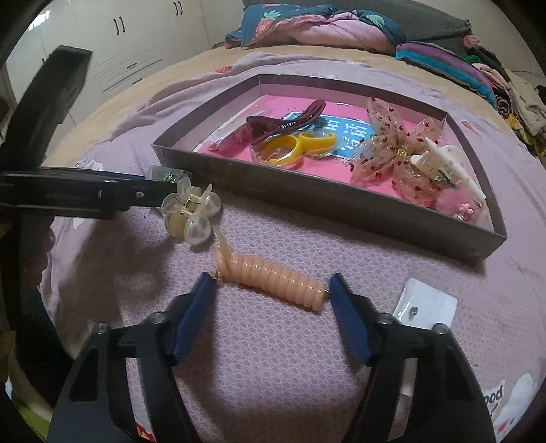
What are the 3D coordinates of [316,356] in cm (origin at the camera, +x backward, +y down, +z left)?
(-9.2, 7.0, -2.3)

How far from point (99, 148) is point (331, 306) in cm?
44.8

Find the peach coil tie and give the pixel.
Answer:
(273, 278)

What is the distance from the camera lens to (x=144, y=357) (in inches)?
2.01

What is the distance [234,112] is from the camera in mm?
257

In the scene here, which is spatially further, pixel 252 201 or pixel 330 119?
pixel 330 119

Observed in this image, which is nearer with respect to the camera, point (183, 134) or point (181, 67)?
point (183, 134)

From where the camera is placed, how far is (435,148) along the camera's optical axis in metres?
0.12

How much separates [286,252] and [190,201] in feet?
0.25

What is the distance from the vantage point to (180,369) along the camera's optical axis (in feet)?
0.30

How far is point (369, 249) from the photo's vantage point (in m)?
0.12

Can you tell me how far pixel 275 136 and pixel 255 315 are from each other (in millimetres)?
146

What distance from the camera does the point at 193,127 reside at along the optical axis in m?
0.20

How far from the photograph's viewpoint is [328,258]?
12.5 centimetres

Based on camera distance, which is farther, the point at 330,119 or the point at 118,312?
the point at 330,119

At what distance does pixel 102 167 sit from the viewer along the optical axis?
0.799ft

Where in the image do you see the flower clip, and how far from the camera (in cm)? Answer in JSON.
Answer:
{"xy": [189, 213], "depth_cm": 13.7}

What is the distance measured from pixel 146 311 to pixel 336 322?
11.9cm

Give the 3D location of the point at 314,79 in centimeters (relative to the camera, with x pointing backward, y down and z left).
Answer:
(-25.3, -21.5, -6.4)

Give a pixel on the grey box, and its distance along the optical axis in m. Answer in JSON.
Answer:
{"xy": [328, 208], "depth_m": 0.132}
